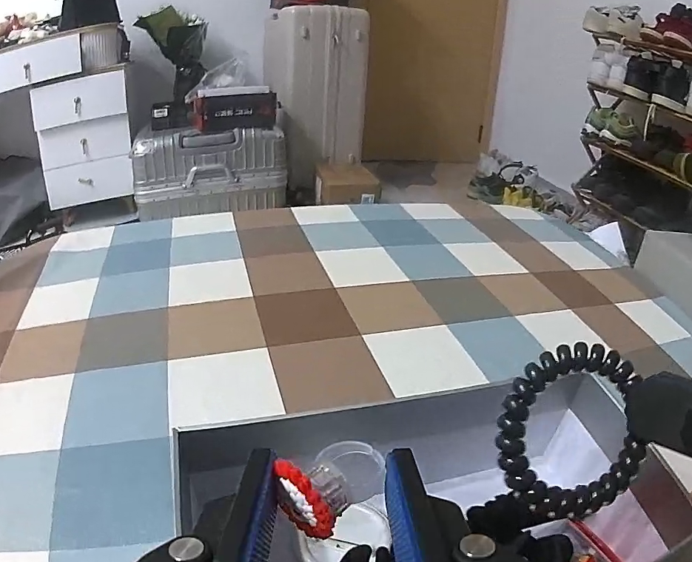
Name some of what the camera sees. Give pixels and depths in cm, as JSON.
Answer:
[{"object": "grey box", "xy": [679, 496], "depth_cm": 12.8}]

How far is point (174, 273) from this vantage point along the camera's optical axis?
1.184 feet

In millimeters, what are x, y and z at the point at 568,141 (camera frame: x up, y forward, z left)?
(660, 1821, -995)

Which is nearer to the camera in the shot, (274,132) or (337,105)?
(274,132)

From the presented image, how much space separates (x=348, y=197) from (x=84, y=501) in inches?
51.97

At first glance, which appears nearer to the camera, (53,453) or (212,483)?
(212,483)

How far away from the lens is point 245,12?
164.3 centimetres

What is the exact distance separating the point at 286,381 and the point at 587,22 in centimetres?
171.7

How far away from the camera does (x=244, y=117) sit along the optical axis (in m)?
1.287

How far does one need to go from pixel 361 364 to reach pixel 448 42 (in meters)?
2.219

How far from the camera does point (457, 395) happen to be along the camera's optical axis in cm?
17.1

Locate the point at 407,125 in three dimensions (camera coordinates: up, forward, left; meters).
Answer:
(0.791, 2.195, -0.308)

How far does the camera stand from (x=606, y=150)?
138.9 centimetres

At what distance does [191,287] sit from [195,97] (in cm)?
110.5

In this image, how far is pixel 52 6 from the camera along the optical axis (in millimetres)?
1236

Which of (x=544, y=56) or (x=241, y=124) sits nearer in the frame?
(x=241, y=124)

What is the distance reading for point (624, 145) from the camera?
133.0 centimetres

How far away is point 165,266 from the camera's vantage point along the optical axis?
0.372 metres
